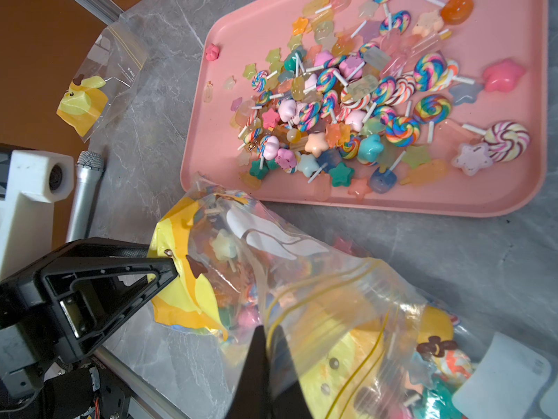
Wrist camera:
Of the spot at pixel (x=80, y=125) and the spot at pixel (x=546, y=211), which has the smaller depth? Tell me briefly. -> I'd say the spot at pixel (x=546, y=211).
The spot at pixel (x=449, y=67) — depth in centimetres? Tell me briefly. -> 20.7 centimetres or so.
Work out how far the spot at pixel (x=452, y=351) is from the camera's viewpoint. Answer in centimetres. Tell me briefly. -> Roughly 14.9 centimetres from the viewpoint.
